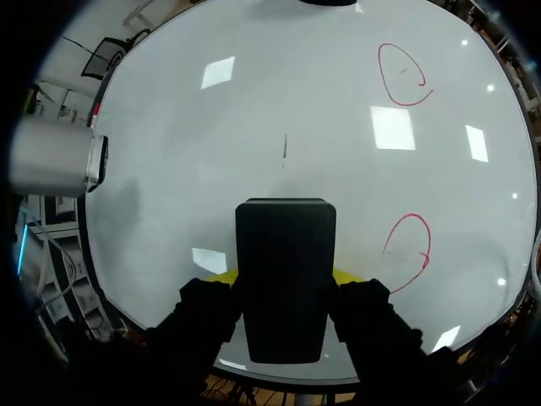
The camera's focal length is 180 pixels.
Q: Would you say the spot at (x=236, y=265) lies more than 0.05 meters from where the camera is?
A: yes
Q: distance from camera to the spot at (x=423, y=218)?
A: ~0.099 meters
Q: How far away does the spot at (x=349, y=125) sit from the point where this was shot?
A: ~0.108 meters
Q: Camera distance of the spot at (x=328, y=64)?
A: ~0.109 meters
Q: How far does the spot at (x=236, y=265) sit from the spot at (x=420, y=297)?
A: ~0.156 meters
